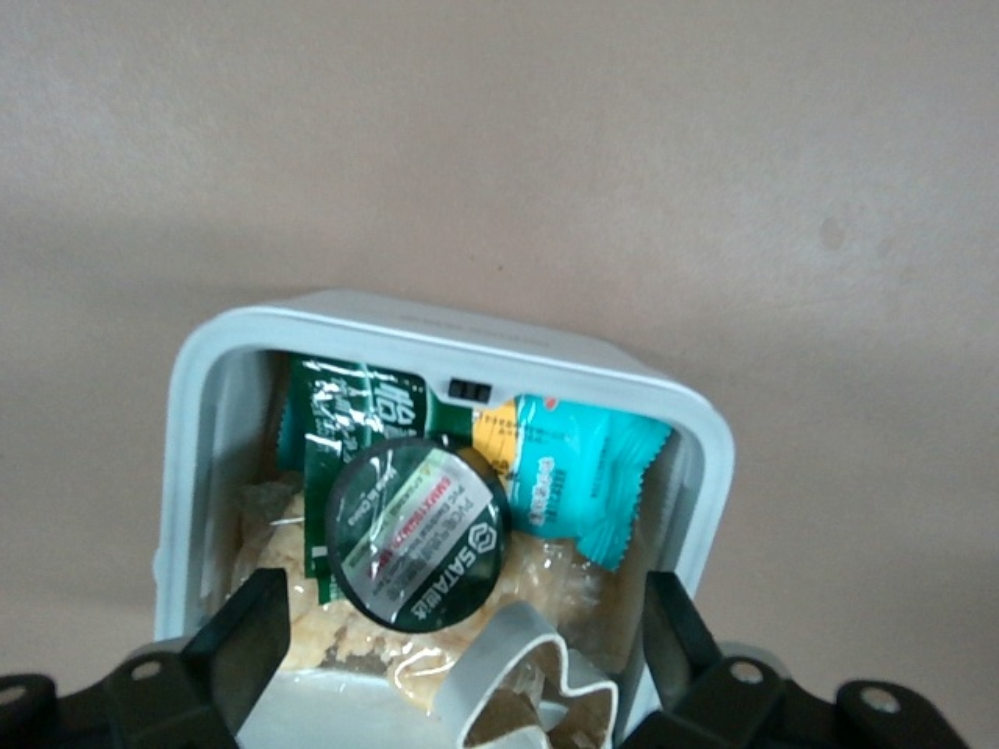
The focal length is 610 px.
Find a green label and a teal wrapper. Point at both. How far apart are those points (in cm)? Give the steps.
Green label: at (412, 536), depth ≈ 16.6 cm
Teal wrapper: at (568, 475), depth ≈ 17.1 cm
Gap across the image ≈ 4.6 cm
Depth gap = 17.1 - 16.6 = 0.5 cm
Total distance = √(gap across the image² + depth gap²) = √(4.6² + 0.5²) = 4.6 cm
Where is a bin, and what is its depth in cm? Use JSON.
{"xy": [211, 406], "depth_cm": 15.5}
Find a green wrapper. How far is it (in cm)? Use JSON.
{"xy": [336, 409], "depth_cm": 17.4}
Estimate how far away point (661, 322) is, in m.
0.276
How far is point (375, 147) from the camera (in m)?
0.253
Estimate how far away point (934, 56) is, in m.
0.254
